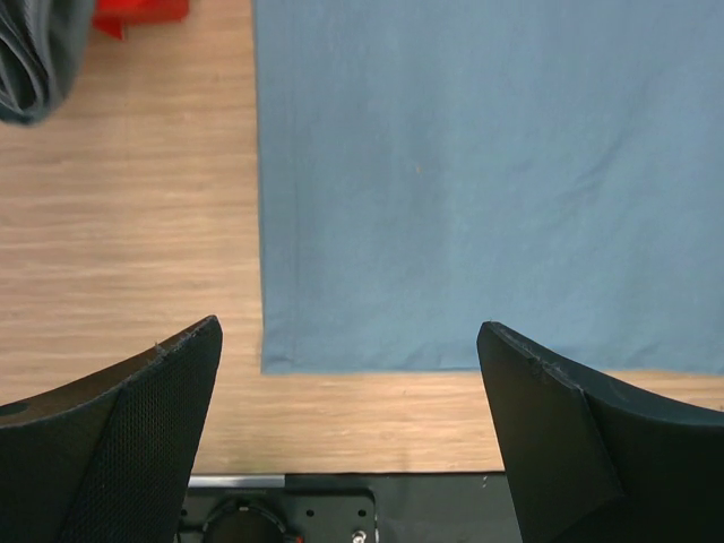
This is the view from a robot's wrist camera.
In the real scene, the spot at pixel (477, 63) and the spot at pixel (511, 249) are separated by 121 millimeters, point to point.
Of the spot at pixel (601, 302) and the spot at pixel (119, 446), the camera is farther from the spot at pixel (601, 302).
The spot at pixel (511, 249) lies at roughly 300 millimeters from the camera.
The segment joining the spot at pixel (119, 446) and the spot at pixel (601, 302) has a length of 306 millimeters.
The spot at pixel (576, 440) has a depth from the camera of 85 millimeters.
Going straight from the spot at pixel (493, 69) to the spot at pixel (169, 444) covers 272 millimeters.
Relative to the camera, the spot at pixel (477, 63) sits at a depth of 276 millimeters.
